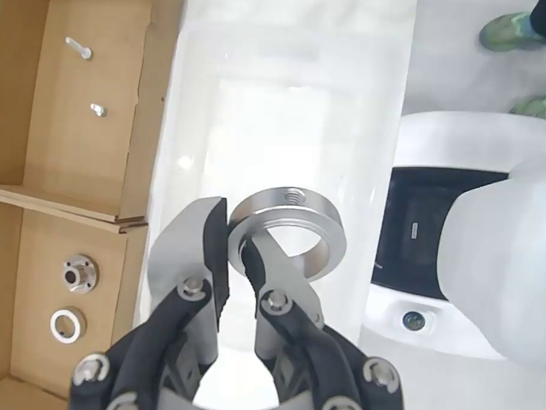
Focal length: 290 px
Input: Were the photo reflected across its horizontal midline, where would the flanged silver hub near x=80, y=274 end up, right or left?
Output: Left
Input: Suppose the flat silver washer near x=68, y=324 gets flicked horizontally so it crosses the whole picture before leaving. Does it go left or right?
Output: Right
